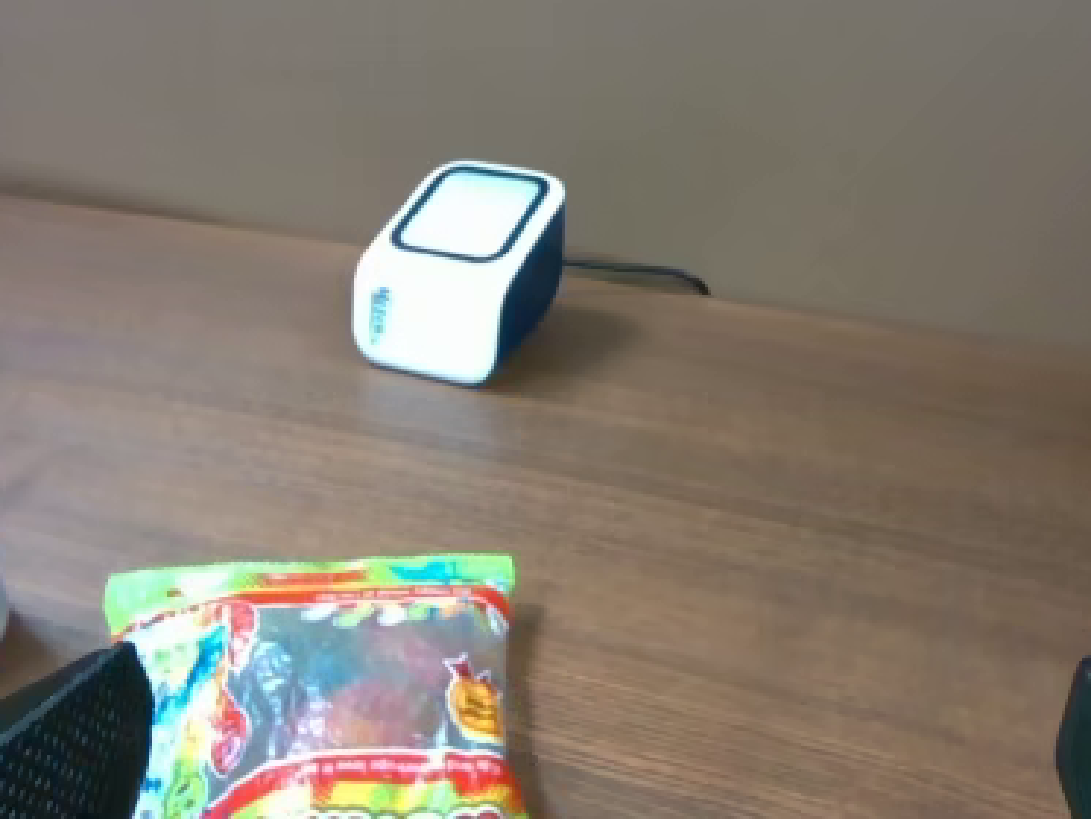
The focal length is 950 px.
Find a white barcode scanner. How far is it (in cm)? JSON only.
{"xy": [460, 264], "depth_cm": 50.3}
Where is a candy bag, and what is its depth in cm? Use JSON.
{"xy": [326, 662], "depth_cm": 28.7}
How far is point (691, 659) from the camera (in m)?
0.342
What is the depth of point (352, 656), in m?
0.289
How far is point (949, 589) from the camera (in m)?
0.383
